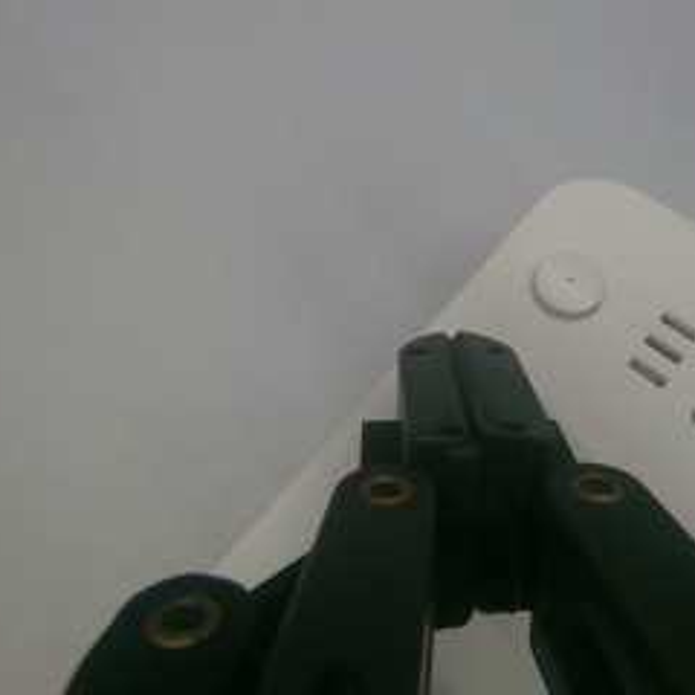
- Please work out how wide the round button is.
- 1.4 centimeters
